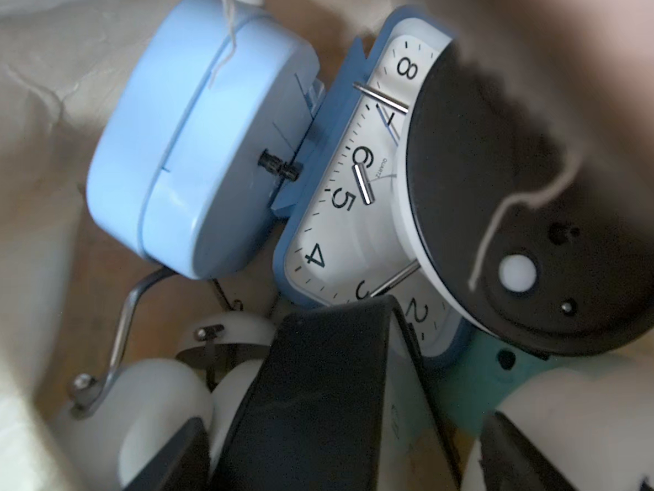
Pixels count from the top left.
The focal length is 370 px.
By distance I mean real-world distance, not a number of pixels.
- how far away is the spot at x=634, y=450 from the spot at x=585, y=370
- 27 mm
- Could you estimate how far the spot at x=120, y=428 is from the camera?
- 93 mm
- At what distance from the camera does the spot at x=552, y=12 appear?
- 231 mm
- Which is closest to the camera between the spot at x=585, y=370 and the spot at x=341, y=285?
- The spot at x=585, y=370
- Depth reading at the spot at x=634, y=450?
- 94 mm
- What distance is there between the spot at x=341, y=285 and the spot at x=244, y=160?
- 82 mm
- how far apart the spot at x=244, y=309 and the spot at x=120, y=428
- 84 mm
